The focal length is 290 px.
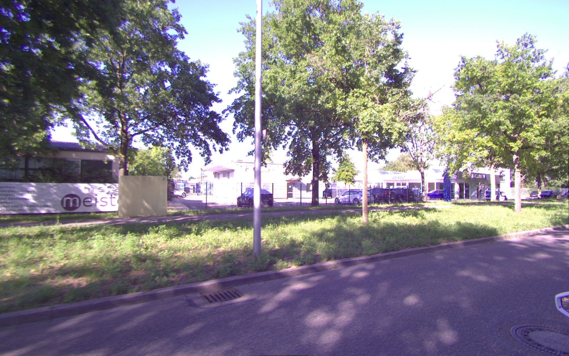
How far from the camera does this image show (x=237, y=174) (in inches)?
1429

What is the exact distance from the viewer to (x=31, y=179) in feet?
50.9

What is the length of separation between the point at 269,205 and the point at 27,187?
1319 centimetres

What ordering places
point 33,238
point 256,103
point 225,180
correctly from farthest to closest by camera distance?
point 225,180 > point 33,238 > point 256,103

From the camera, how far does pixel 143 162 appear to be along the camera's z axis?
158 feet

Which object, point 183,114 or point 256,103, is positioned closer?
point 256,103

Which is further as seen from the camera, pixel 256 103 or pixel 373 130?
pixel 373 130

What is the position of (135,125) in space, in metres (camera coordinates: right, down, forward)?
(-7.29, -2.53, 14.07)

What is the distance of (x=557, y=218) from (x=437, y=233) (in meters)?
7.84

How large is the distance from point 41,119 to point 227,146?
10.7 m

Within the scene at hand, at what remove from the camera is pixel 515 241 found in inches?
327

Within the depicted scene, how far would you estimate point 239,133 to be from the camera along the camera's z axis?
61.8 ft

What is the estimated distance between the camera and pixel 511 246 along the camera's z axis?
7.38m

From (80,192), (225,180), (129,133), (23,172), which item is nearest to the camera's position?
(129,133)

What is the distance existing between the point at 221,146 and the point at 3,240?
11.5 m

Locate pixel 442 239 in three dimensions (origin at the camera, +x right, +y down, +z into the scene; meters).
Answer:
(4.25, 1.55, 7.96)

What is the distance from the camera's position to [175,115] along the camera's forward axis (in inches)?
699

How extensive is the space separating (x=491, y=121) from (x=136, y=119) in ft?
63.4

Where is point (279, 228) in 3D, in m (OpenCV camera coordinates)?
(-0.23, 1.44, 9.00)

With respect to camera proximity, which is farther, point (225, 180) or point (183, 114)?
point (225, 180)

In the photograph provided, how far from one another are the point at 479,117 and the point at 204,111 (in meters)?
15.1

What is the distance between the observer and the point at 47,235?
7860 mm

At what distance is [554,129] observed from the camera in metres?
13.8
